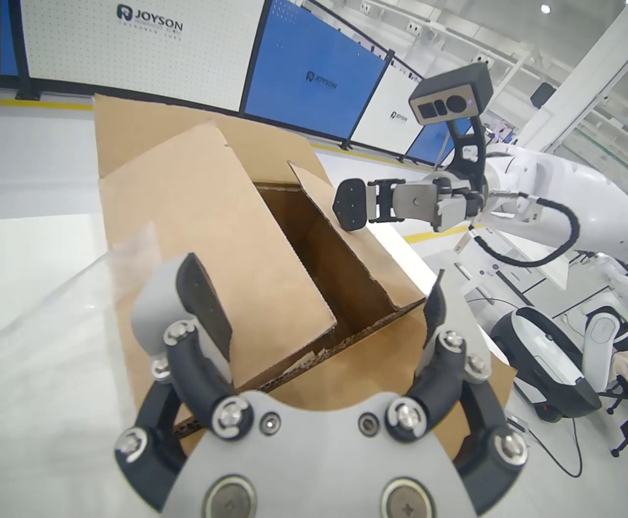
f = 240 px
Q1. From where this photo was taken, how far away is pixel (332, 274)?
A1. 16.6 in.

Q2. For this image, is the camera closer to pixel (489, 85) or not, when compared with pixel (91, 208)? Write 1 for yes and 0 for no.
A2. 1

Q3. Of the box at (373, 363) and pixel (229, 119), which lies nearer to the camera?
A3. The box at (373, 363).

